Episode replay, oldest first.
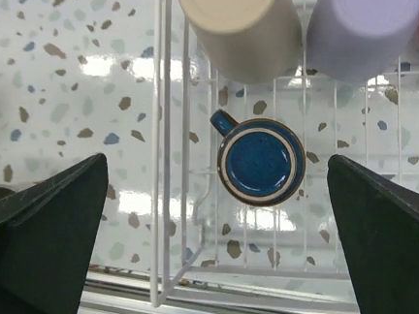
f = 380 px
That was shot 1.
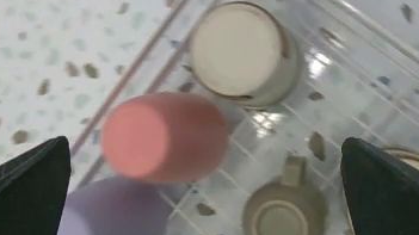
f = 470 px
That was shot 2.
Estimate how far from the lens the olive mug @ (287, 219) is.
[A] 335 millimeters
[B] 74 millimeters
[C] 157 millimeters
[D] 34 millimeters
[A] 335 millimeters
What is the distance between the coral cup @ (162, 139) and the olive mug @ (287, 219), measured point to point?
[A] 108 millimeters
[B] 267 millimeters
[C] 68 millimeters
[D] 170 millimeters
[A] 108 millimeters
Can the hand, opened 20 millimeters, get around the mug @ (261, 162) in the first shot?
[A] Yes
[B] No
[B] No
